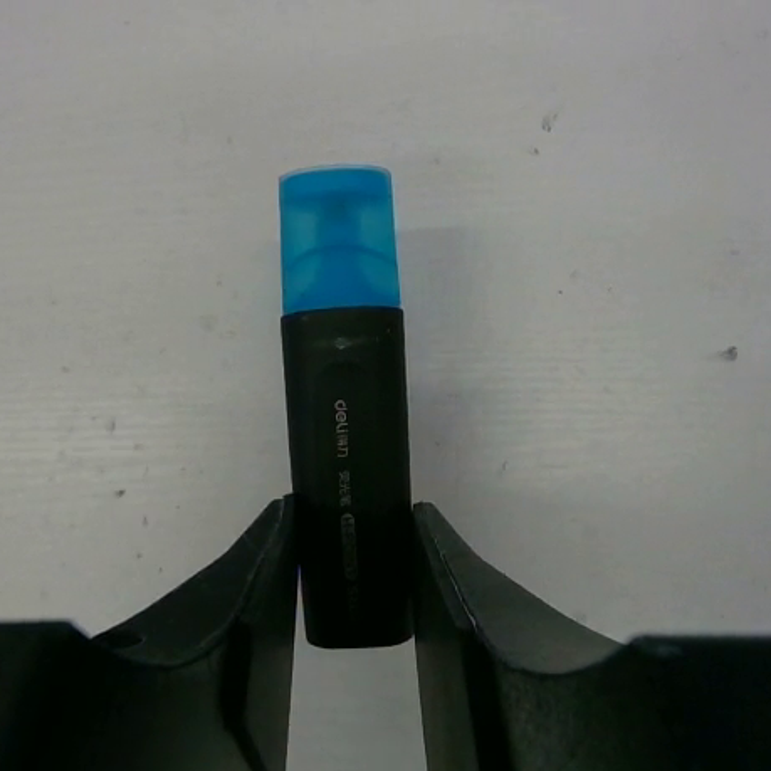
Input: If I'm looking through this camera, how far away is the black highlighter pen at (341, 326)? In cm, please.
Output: 13.5 centimeters
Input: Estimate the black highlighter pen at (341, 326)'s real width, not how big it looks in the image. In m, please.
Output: 0.025 meters
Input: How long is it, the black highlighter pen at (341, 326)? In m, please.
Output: 0.101 meters
